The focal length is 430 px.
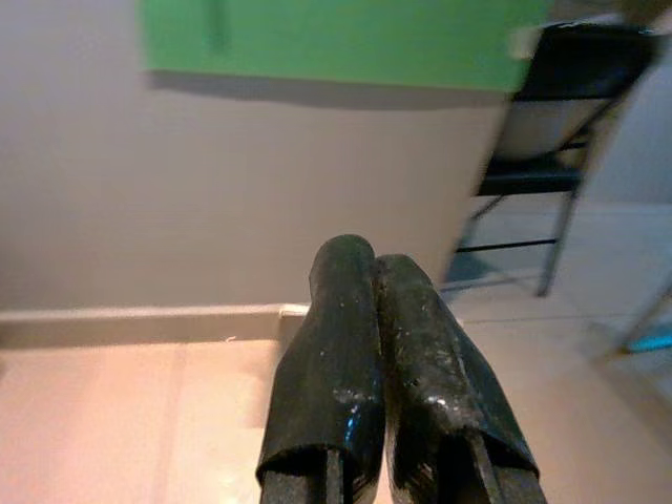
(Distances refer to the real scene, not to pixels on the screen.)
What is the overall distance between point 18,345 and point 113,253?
0.30 meters

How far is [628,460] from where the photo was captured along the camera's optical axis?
817 millimetres

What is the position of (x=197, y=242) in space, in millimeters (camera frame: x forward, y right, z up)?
(808, -263, 9)

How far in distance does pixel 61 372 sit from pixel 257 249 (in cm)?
46.3

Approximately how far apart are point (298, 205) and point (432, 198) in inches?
10.39

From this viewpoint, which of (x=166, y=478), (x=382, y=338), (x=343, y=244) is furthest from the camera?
(x=166, y=478)

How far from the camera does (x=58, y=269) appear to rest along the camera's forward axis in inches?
31.18

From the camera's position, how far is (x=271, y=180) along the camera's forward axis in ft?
2.51

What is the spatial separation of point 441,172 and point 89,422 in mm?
805

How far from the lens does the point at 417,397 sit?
58 mm

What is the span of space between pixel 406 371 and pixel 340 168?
731mm

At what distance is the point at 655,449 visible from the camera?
84.1 centimetres

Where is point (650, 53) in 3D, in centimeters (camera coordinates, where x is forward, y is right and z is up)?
(86.5, 64.1, 39.5)

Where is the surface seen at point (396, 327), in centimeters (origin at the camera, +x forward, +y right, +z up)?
(6.8, 1.0, -1.3)

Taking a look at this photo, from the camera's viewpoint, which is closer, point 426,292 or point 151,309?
point 426,292

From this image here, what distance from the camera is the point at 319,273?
82 millimetres

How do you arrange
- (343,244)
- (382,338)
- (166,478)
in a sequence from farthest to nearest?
(166,478) → (343,244) → (382,338)

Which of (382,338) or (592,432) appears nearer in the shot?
(382,338)

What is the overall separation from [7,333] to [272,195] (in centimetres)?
59.5

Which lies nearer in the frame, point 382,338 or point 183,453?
point 382,338

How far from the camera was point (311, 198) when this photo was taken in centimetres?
79.8

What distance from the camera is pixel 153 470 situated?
736mm

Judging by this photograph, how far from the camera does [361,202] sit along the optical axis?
0.82 metres
